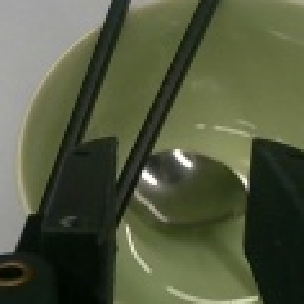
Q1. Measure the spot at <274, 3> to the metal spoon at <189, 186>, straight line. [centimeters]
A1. Roughly 7 cm.

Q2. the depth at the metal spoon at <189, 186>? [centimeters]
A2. It's roughly 21 cm from the lens.

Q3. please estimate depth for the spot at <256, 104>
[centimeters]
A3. The depth is 22 cm.

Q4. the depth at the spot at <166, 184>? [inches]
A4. Around 8 in.

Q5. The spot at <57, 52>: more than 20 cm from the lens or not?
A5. Yes.

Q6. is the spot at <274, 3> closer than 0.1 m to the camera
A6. No.

